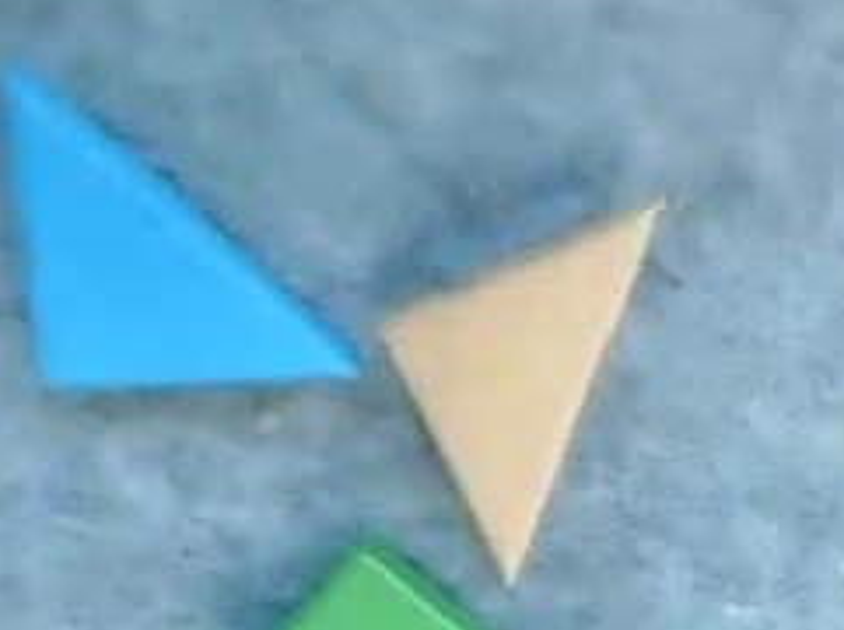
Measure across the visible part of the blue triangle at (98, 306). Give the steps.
Physical size ~ 2.4 cm
Opposite edges: (40, 370), (189, 208)
Apparent size = sqrt((189 - 40)**2 + (370 - 208)**2) = 220 px
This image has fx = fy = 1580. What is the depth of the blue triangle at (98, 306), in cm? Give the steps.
Depth = focal length * physical size / apparent size = 1580 * 2.4 / 220 = 17.2 cm
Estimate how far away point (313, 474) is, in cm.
18.6
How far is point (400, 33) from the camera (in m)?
0.173
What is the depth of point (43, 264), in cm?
16.8
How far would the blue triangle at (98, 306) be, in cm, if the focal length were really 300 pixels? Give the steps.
Depth = focal length * physical size / apparent size = 300 * 2.4 / 220 = 3.3 cm
